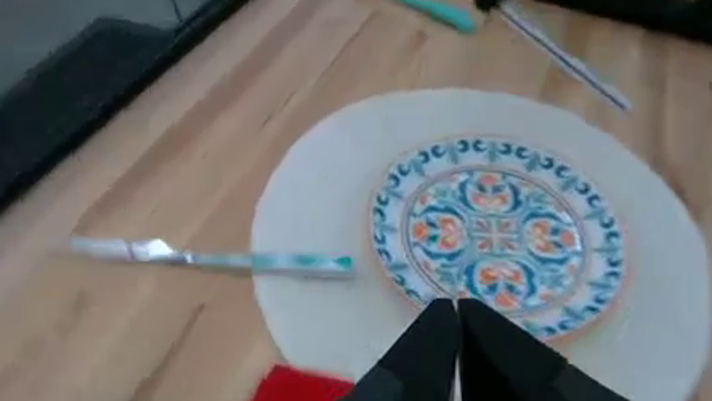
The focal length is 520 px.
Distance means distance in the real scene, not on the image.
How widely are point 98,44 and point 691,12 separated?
933mm

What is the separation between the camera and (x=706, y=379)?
13.11 inches

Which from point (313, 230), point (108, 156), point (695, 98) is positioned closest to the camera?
point (313, 230)

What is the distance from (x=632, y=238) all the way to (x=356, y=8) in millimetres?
426

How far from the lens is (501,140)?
469mm

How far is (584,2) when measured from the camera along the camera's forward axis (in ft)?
2.168

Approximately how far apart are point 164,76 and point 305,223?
0.248m

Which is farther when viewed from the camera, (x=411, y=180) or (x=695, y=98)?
(x=695, y=98)

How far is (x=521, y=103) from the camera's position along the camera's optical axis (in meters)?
0.531

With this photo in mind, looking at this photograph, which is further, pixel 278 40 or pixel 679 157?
pixel 278 40

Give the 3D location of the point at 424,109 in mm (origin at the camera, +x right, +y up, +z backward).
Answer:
(69, 89, -519)

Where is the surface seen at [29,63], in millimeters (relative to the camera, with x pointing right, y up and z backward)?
(-1158, 485, -2006)

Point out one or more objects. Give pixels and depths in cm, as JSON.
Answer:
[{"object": "teal-handled spoon", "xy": [430, 5], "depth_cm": 65.6}]

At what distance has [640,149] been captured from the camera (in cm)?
49.0

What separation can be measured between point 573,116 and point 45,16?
231.4 cm

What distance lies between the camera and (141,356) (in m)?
0.351

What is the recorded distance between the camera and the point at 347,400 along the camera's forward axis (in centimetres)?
6.4

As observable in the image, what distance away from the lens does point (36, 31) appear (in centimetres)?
214.8
